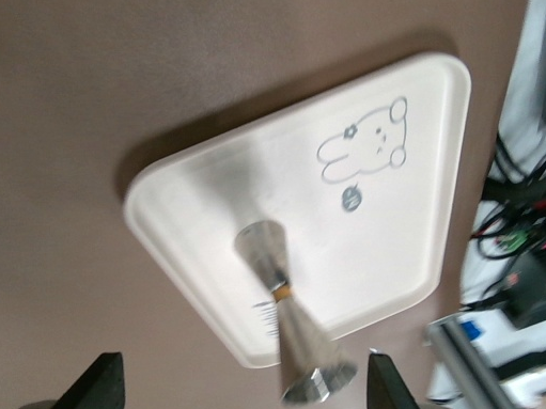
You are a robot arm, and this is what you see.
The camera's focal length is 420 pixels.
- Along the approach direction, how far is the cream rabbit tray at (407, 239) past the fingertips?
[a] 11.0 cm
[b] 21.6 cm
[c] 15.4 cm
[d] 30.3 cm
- b
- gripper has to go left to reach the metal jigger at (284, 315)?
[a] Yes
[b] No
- b
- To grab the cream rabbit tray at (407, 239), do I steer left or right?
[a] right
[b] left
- a
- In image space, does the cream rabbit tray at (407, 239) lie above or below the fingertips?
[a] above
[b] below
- a
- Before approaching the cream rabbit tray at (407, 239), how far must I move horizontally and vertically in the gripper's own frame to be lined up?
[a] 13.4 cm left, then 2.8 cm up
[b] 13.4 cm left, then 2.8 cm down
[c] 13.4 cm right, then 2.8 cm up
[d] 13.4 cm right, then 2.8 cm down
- c
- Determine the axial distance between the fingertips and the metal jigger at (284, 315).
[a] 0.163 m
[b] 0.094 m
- b
